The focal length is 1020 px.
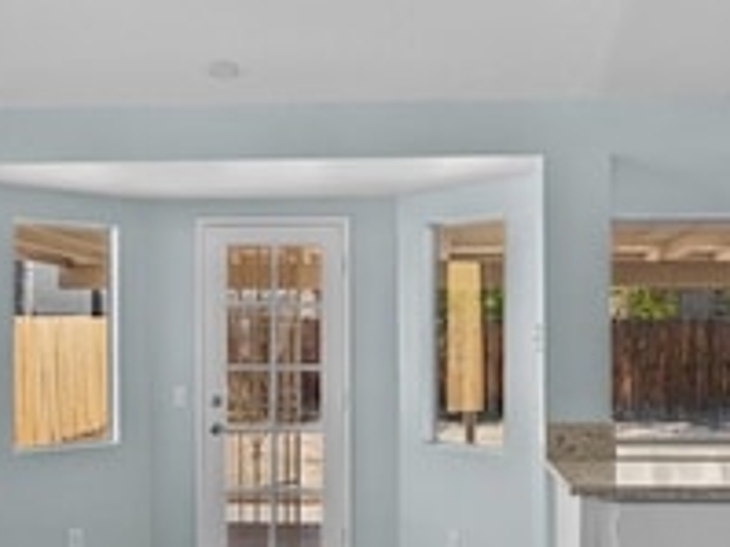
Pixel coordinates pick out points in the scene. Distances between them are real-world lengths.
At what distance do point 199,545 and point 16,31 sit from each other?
277 centimetres

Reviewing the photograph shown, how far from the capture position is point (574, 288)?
4136 mm

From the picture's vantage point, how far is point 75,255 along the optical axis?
5.21 meters

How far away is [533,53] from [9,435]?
301 centimetres

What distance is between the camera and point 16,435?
16.1 ft

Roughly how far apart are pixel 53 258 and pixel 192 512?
1.49 m

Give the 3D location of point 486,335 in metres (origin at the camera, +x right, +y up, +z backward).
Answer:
(0.58, -0.31, -4.84)

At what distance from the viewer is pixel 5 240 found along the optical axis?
4895mm

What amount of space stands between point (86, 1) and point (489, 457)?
2630 mm

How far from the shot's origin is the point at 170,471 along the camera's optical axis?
5.31 meters

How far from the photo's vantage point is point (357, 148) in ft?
13.9

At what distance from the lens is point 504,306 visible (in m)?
4.72

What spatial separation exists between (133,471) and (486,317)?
6.56 feet

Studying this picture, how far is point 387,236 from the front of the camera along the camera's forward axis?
5.25 m

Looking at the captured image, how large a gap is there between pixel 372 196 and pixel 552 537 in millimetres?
1959

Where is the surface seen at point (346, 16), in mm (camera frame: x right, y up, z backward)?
(-61, 895, -3648)

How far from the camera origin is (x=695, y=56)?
3.82 meters

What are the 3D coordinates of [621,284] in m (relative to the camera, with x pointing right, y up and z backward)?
(1.16, -0.06, -4.54)
